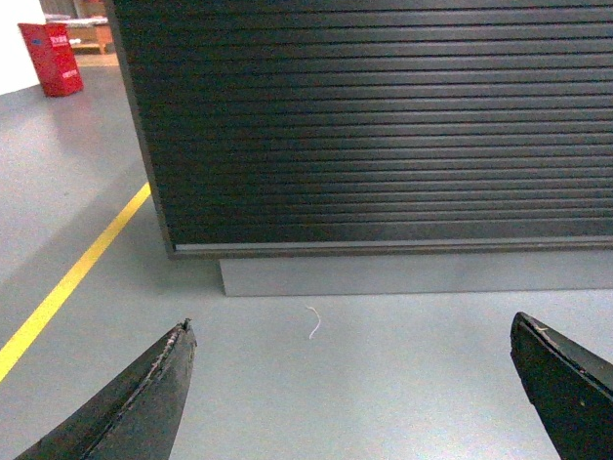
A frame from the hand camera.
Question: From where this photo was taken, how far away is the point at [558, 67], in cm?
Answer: 67.8 centimetres, roughly.

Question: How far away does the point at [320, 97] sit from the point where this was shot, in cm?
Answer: Close to 71.5 centimetres.

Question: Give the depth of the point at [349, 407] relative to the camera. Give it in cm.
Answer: 70.7 centimetres, roughly.

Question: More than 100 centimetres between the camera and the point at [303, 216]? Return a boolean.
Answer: false

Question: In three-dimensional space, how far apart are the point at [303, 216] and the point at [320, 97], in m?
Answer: My estimate is 0.246 metres.

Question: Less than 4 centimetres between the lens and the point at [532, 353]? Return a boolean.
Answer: false

